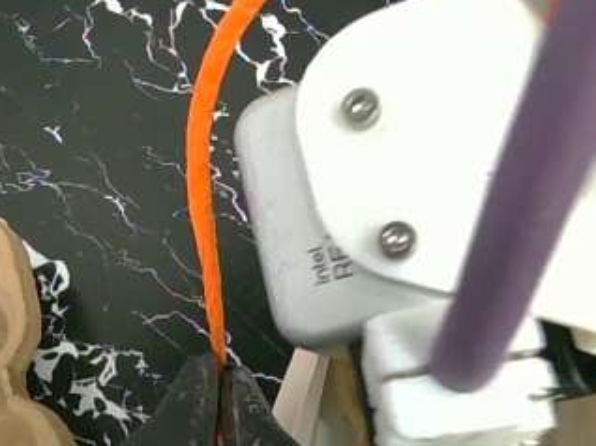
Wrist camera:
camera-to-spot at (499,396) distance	0.080 m
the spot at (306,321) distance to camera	0.105 m
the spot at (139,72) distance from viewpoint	0.488 m
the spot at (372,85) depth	0.109 m
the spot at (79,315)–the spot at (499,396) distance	0.383 m
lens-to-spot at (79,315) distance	0.429 m
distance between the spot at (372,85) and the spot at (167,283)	0.343 m
